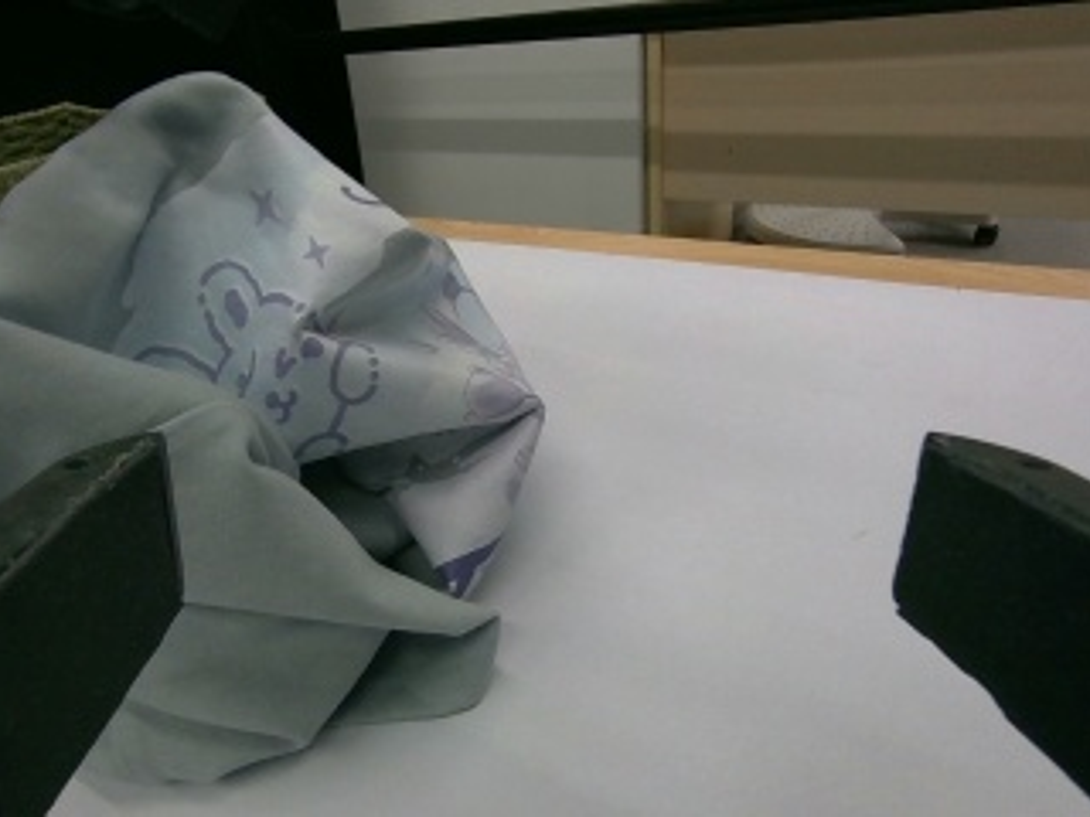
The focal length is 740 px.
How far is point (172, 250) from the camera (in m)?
0.20
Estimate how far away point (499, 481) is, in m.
0.23
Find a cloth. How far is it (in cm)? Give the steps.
Location: (202, 297)
Edge pixels: (27, 178), (427, 717)
Apparent span = √((427 − 27)² + (717 − 178)²) = 671 px
Actual span ≈ 17.7 cm
Depth = focal length × actual span / apparent span = 740 × 17.7 / 671 = 19.5 cm
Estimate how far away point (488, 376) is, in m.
0.22
